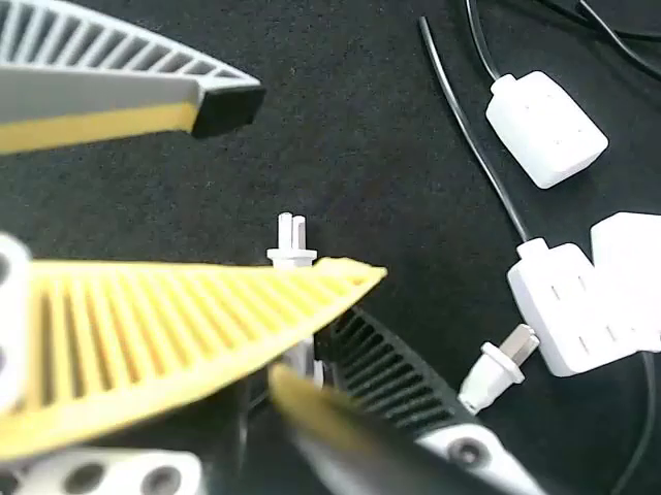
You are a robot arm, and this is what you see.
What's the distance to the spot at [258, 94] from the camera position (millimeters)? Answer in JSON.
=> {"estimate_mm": 108}
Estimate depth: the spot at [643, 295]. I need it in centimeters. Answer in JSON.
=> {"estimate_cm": 18.6}
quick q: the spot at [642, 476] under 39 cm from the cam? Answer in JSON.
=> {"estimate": true}
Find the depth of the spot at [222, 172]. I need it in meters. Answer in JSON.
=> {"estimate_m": 0.226}
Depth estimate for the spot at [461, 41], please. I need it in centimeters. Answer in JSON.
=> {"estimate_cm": 24.4}
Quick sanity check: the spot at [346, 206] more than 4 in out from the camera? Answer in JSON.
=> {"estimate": true}
